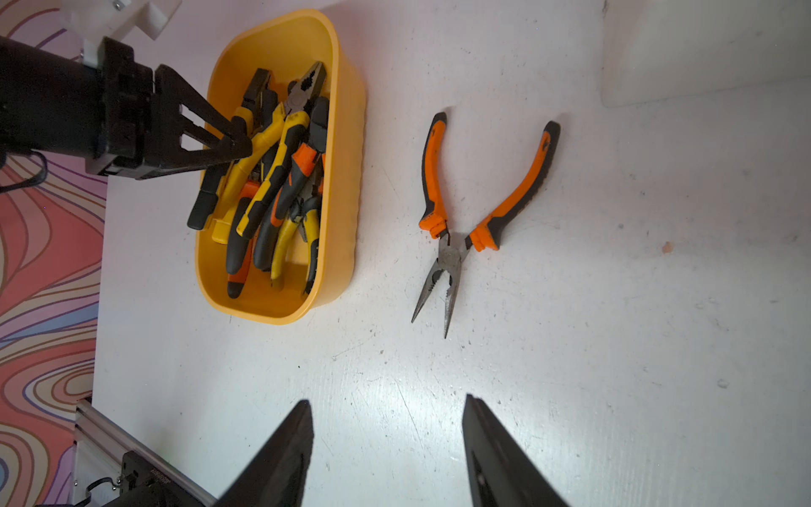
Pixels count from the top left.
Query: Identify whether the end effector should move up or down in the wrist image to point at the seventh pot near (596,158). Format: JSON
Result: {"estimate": null}
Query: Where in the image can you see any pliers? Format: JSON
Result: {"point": [281, 176]}
